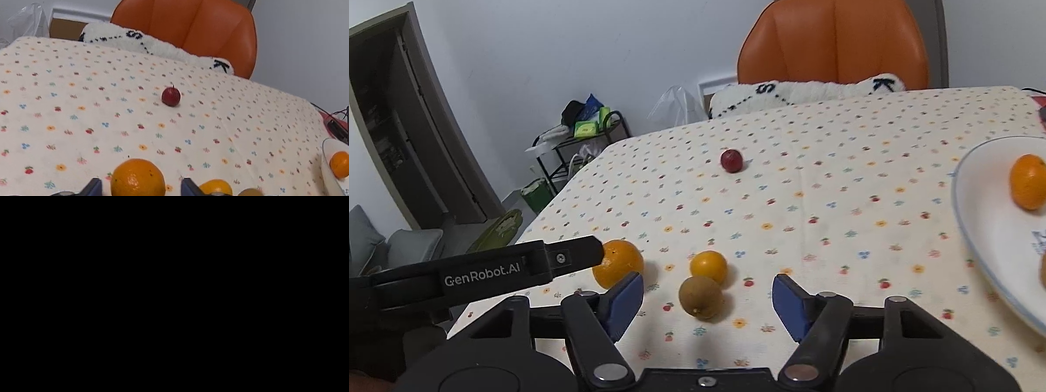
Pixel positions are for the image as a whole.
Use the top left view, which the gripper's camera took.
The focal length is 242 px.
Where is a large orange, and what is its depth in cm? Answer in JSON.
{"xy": [137, 186], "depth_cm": 14.9}
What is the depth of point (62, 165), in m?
0.182
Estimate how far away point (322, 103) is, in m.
0.926
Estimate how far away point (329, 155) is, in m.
0.280
